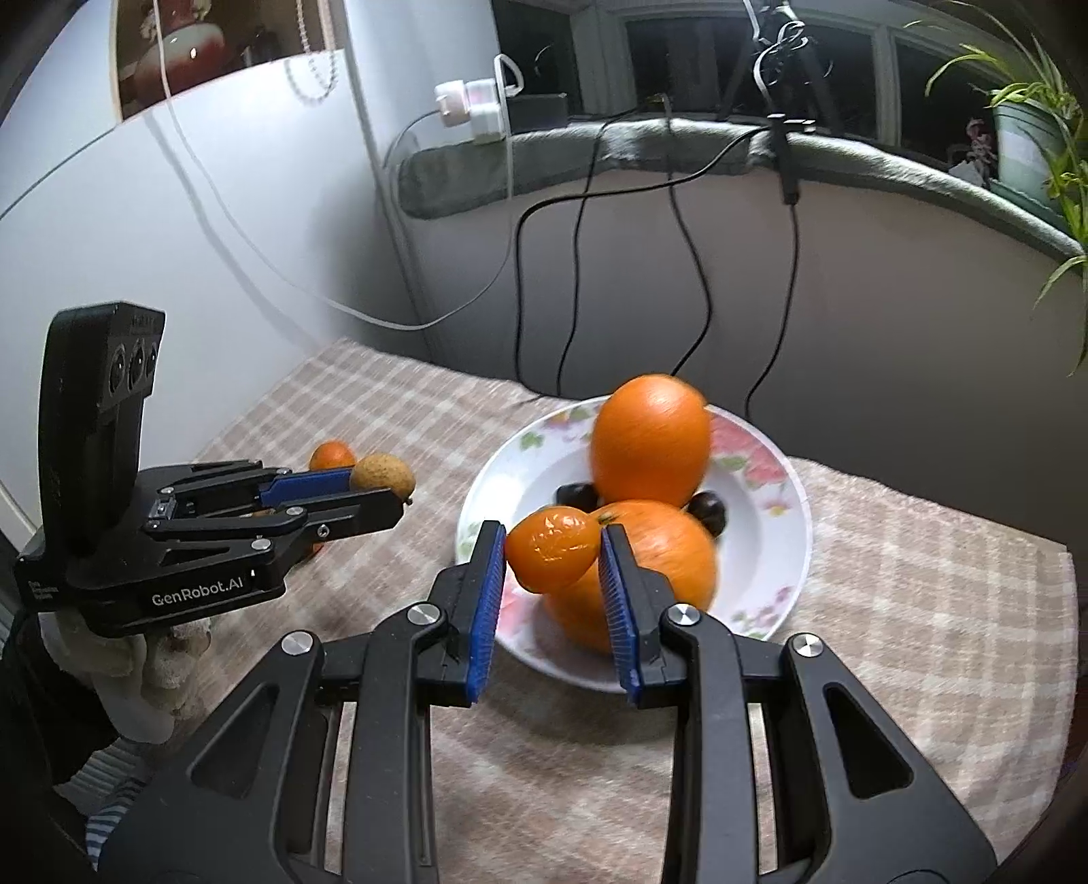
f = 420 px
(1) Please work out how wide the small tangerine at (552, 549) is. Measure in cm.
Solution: roughly 2.8 cm
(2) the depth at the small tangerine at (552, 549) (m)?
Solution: Looks like 0.110 m.
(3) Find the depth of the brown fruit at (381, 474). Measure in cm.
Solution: It's about 17.3 cm away.
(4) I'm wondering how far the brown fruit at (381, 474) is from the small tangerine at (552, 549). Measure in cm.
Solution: About 9.8 cm apart.
